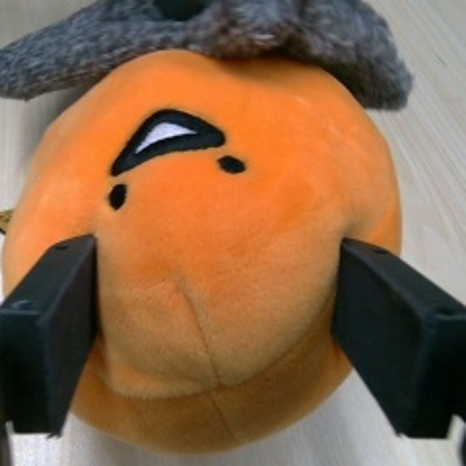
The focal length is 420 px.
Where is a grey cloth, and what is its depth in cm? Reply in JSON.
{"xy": [329, 33], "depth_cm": 11.0}
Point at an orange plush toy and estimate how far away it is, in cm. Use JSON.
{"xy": [214, 162], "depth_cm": 9.0}
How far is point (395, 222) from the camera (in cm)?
10.1
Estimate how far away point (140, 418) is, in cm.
8.8
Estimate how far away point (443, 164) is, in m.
0.256
